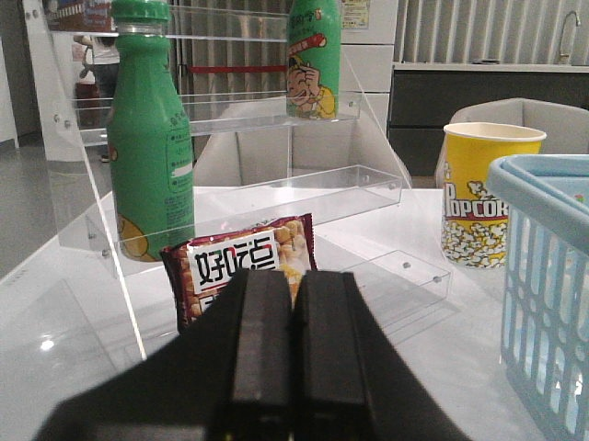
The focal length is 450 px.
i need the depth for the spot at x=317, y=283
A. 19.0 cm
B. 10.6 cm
B
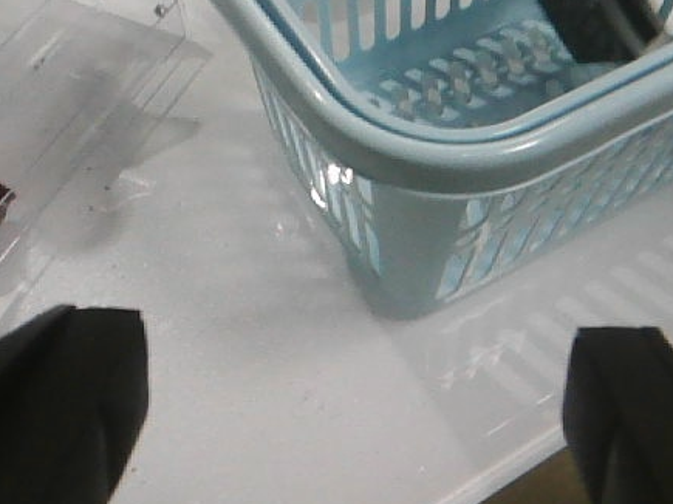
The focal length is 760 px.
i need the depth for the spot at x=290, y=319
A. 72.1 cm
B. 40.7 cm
B
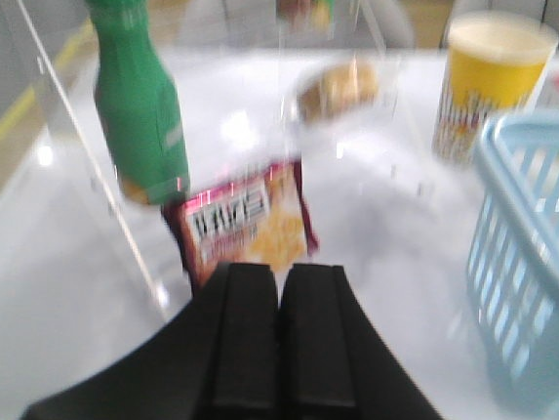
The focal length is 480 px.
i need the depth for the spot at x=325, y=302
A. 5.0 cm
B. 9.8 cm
B
